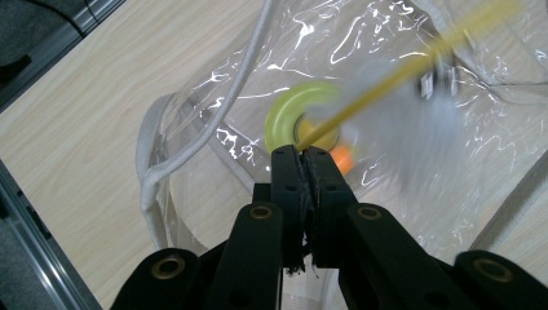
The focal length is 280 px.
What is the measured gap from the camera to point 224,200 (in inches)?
11.57

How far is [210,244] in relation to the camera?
293 millimetres

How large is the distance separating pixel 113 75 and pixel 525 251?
0.457m

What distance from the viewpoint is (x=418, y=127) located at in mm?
273

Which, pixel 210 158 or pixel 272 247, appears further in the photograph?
pixel 210 158

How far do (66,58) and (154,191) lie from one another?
305 millimetres

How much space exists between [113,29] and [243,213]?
336 mm

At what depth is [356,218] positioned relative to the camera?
0.072 m

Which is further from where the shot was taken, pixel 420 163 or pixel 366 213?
pixel 420 163

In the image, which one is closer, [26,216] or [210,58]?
[210,58]

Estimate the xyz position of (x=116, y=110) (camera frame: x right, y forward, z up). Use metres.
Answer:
(-0.175, 0.311, 0.050)

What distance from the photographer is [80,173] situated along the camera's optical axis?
0.313 m

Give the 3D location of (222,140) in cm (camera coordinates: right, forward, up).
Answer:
(-5.3, 29.2, 1.6)

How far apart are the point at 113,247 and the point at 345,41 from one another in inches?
13.04

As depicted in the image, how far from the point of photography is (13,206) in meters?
1.007

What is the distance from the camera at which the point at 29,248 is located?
0.994 meters

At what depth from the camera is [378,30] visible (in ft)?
0.921
